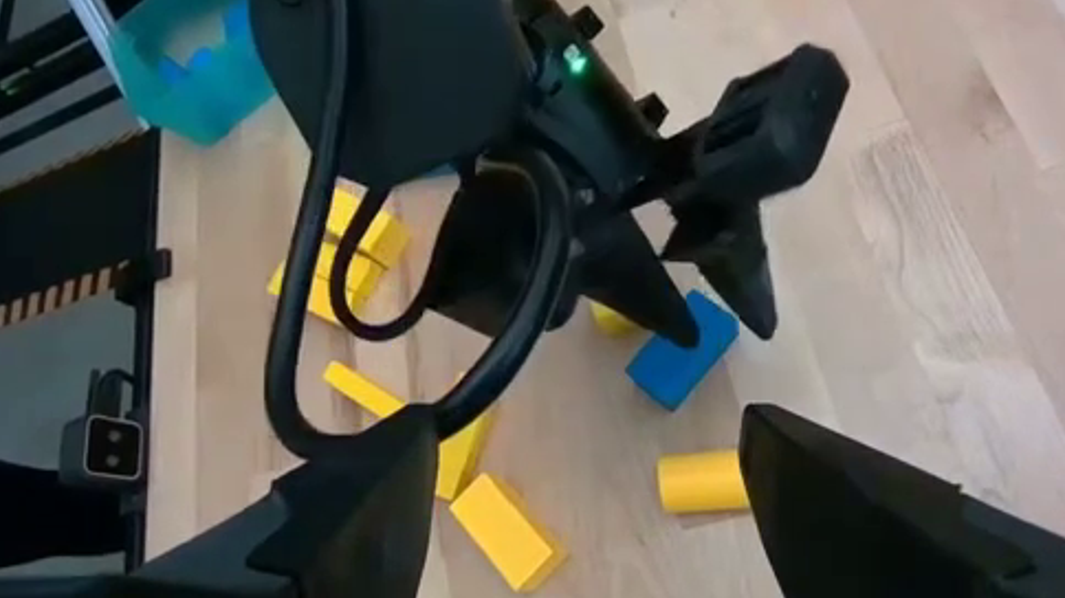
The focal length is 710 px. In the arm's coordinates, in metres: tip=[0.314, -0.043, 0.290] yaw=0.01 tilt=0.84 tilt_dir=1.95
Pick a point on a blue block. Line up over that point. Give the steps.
Blue block: pixel (667, 370)
Spot straight below the gripper: (768, 556)
Error right in the picture ~ -0.038 m
Error up in the picture ~ 0.093 m
Picture right, in the arm's axes = (cos(yaw), sin(yaw)) = (cos(0.01), sin(0.01)) = (1.000, 0.010)
Picture up, in the arm's axes = (-sin(yaw), cos(yaw)) = (-0.010, 1.000)
Move = error right * picture right + error up * picture up = -0.038 * (1.000, 0.010) + 0.093 * (-0.010, 1.000) = (-0.039, 0.093) m
Target = tip + move = (0.314, -0.043) + (-0.039, 0.093) = (0.275, 0.050) m
Distance to move = sqrt((-0.039)**2 + 0.093**2) = 0.101 m
Lined up before the move (within 0.02 m)? 0.101 >= 0.02, so no
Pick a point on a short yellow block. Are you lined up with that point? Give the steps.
Short yellow block: pixel (392, 240)
Spot straight below the gripper: (768, 556)
Error right in the picture ~ -0.223 m
Error up in the picture ~ 0.211 m
Picture right, in the arm's axes = (cos(yaw), sin(yaw)) = (cos(0.01), sin(0.01)) = (1.000, 0.010)
Picture up, in the arm's axes = (-sin(yaw), cos(yaw)) = (-0.010, 1.000)
Move = error right * picture right + error up * picture up = -0.223 * (1.000, 0.010) + 0.211 * (-0.010, 1.000) = (-0.225, 0.209) m
Target = tip + move = (0.314, -0.043) + (-0.225, 0.209) = (0.089, 0.166) m
Distance to move = sqrt((-0.225)**2 + 0.209**2) = 0.307 m
Lined up (within 0.02 m)? 0.307 >= 0.02, so no
